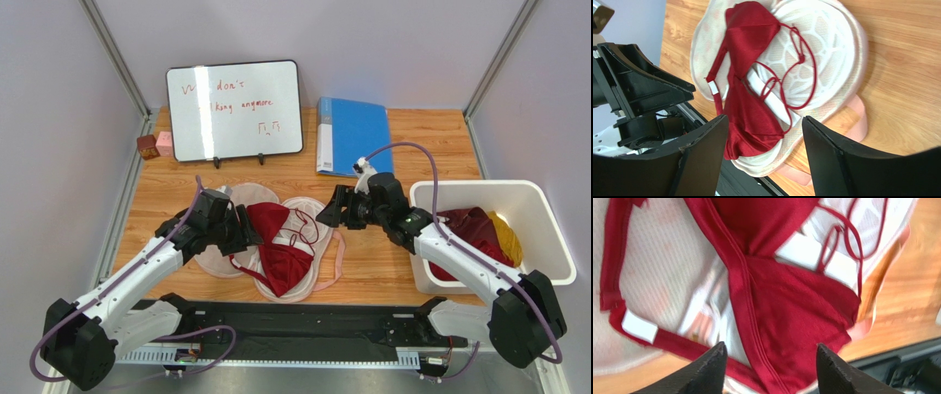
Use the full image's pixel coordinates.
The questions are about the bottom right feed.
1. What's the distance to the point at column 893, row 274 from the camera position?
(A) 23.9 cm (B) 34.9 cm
(B)
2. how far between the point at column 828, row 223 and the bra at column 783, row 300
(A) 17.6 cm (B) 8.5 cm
(B)
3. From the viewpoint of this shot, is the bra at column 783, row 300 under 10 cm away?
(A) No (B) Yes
(A)
